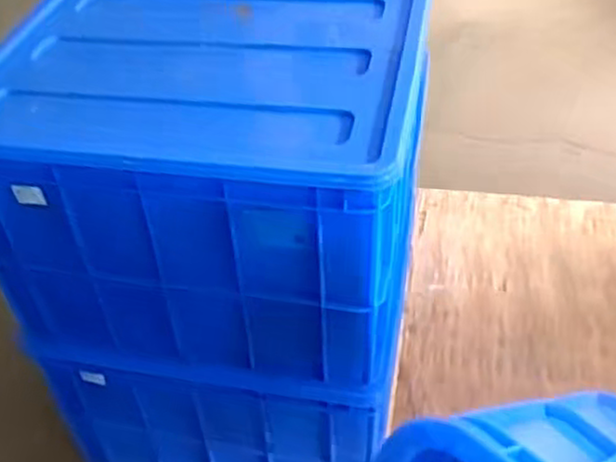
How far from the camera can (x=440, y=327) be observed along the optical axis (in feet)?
5.29

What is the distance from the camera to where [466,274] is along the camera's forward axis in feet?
5.59

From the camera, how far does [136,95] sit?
3.093 ft

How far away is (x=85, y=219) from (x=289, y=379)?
38.6 cm

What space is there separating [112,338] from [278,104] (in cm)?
45.1

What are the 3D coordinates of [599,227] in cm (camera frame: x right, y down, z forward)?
(69.7, -0.8, 176.9)

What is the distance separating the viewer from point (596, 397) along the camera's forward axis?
27.40 inches

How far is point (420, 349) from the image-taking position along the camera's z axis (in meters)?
1.58

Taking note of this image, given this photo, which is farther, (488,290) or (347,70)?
(488,290)

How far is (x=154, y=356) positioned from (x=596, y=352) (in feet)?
3.15

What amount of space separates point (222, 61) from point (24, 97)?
27.3cm

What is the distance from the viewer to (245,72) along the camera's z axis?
0.97 m

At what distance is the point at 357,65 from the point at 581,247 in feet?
3.39

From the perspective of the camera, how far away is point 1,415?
56.00 inches

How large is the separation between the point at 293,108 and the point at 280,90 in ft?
0.17

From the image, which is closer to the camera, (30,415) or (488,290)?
(30,415)

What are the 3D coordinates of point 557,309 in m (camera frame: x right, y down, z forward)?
(0.548, 0.173, 1.625)

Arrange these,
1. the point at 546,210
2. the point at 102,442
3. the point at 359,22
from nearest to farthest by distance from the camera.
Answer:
the point at 359,22 < the point at 102,442 < the point at 546,210

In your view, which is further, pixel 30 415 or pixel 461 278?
pixel 461 278

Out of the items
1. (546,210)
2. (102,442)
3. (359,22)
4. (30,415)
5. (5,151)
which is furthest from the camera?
(546,210)

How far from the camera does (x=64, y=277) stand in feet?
3.26

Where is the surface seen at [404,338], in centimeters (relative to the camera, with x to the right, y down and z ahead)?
(21.0, 23.4, 158.5)

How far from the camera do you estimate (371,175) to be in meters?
0.75
